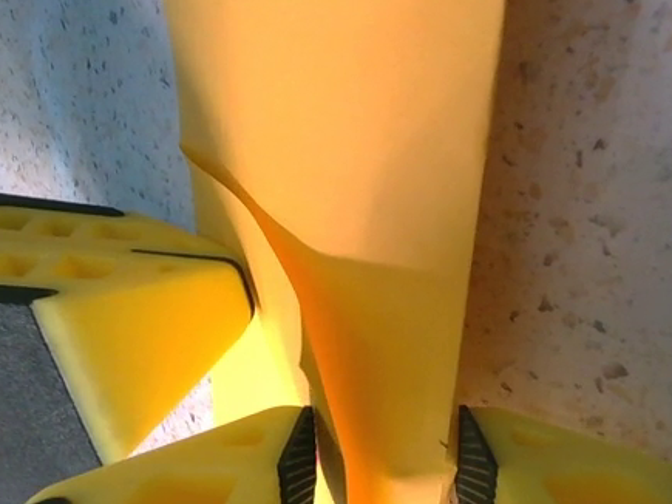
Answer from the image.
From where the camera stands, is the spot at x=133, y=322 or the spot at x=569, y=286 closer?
spot at x=569, y=286

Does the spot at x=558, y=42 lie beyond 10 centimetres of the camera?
Nope.

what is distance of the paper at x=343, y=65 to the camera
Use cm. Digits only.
9.1

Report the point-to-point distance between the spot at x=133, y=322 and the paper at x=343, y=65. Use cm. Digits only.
5.8

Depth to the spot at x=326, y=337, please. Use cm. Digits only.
11.0

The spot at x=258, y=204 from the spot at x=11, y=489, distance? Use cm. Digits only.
6.6

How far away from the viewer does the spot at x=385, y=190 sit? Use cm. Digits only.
9.3

